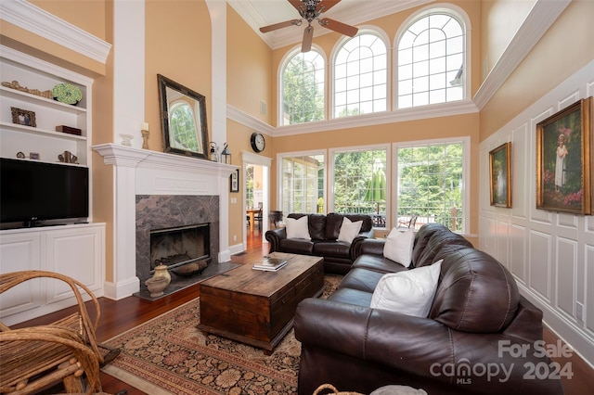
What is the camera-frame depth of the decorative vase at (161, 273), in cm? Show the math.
Opposite edges: (154, 269), (171, 276)
True span across the view ≈ 23.7 cm
Span in pixels = √((171 - 154)² + (276 - 269)²) = 18 px
Focal length ≈ 240 px
Distance = focal length · true span / span in pixels = 240 · 23.7 / 18 = 316.0 cm
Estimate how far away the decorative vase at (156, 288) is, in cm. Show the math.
Opposite edges: (145, 284), (168, 284)
True span across the view ≈ 29.2 cm
Span in pixels = 168 - 145 = 23 px
Distance = focal length · true span / span in pixels = 240 · 29.2 / 23 = 304.7 cm
